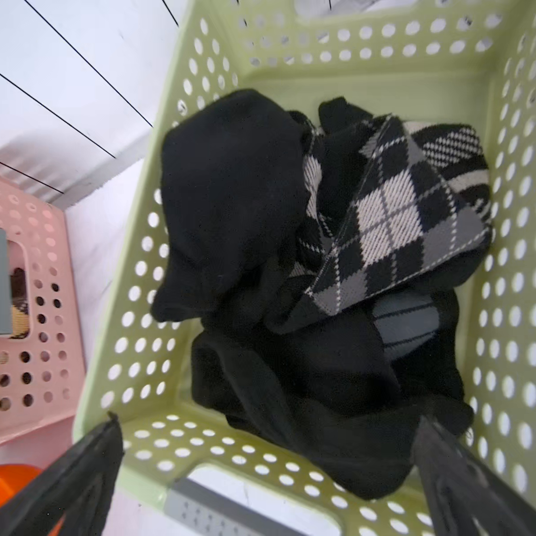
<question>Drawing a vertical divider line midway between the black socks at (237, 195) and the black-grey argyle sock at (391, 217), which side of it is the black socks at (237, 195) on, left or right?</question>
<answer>left</answer>
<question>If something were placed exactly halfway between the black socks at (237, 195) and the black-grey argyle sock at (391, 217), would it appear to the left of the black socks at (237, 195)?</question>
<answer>no</answer>
